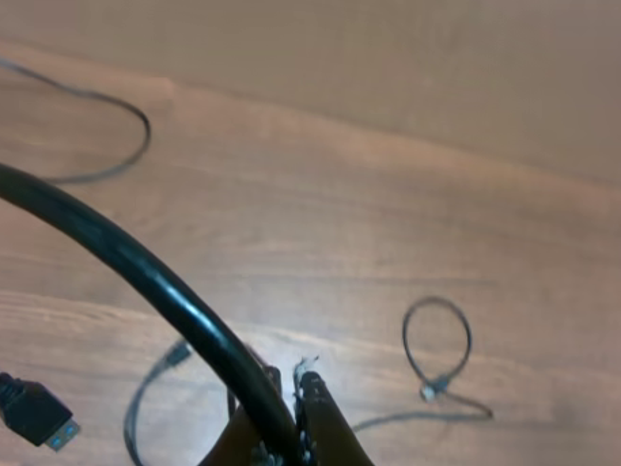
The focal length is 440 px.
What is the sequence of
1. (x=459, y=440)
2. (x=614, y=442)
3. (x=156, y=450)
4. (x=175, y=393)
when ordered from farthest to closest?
(x=614, y=442) > (x=459, y=440) > (x=175, y=393) > (x=156, y=450)

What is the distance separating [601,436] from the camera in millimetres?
585

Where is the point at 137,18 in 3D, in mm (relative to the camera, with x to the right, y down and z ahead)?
(-238, -296, 599)

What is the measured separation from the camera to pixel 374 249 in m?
0.628

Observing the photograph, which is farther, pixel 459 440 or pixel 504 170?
pixel 504 170

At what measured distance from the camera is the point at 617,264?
75.0 centimetres

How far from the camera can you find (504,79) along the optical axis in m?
0.670

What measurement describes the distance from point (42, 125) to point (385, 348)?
0.538 m

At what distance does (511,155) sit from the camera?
2.637 feet

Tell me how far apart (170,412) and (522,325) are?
48.6 centimetres

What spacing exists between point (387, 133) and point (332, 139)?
0.345ft

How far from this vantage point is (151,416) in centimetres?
44.8

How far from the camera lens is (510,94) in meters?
0.691

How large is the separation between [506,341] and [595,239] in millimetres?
298

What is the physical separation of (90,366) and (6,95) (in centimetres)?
39.6

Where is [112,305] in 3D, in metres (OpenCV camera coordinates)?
(-0.225, 0.082, 0.491)

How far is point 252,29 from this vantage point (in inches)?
24.03

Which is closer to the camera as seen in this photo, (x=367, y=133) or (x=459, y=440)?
(x=459, y=440)

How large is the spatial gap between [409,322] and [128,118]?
0.482 m

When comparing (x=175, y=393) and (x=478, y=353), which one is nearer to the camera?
(x=175, y=393)

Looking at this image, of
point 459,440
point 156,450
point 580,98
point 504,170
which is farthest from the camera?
point 504,170

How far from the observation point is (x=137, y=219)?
550 millimetres

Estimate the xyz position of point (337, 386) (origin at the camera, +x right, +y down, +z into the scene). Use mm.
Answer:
(31, 181, 519)
